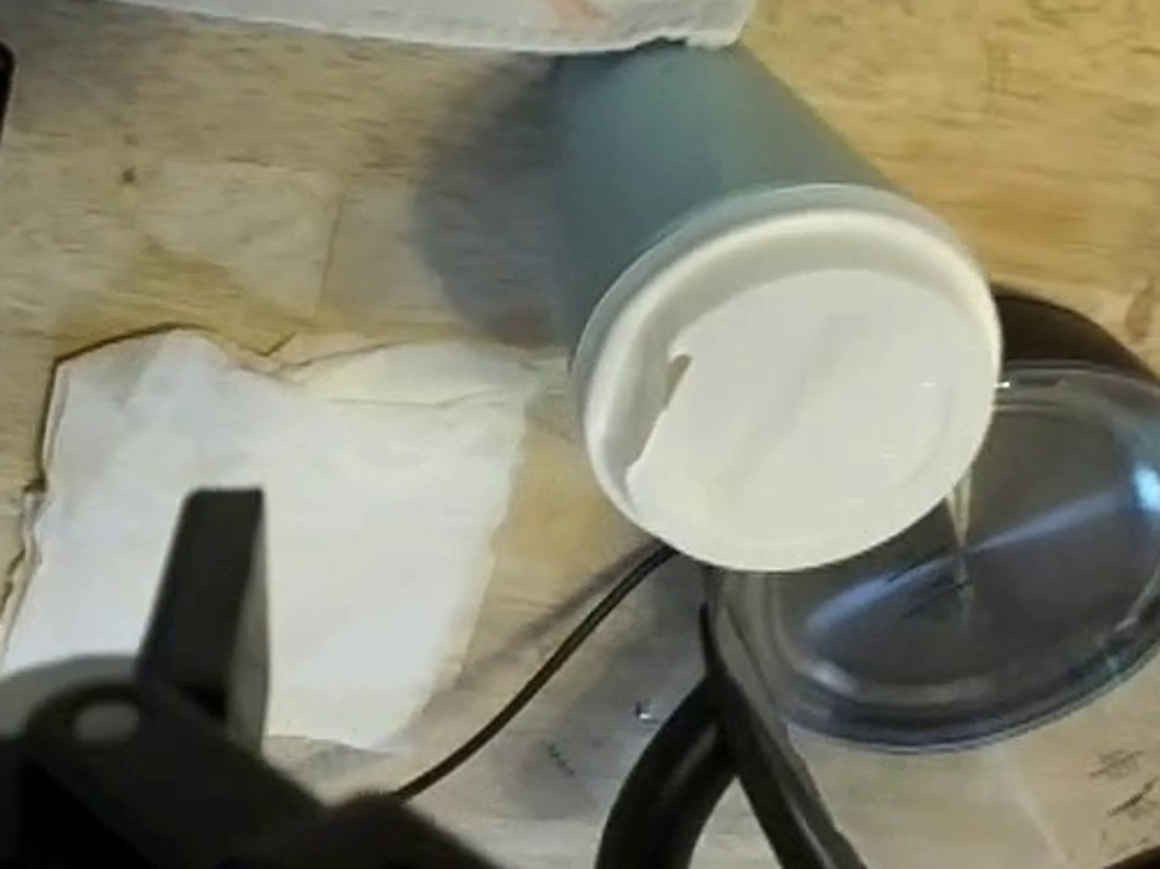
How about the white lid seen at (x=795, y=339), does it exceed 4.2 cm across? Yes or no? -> Yes
